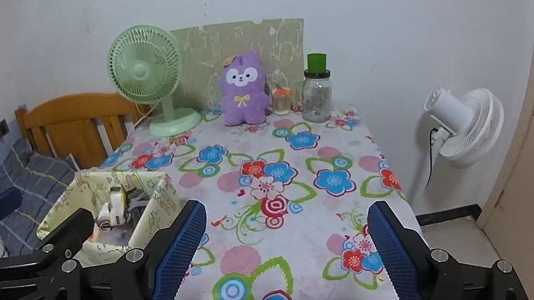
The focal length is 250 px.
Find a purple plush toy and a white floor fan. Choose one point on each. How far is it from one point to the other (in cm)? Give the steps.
Purple plush toy: at (246, 100), depth ≈ 68.7 cm
White floor fan: at (472, 121), depth ≈ 63.5 cm
Offset in the image plane ≈ 70.3 cm
Depth offset = 68.7 − 63.5 = 5.2 cm
Total distance = √(offset in the image plane² + depth offset²) = √(70.3² + 5.2²) = 70.5 cm
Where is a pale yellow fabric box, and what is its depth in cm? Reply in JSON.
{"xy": [88, 190], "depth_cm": 34.5}
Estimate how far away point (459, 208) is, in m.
1.147
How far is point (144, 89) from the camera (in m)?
0.571
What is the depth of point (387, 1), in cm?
67.2
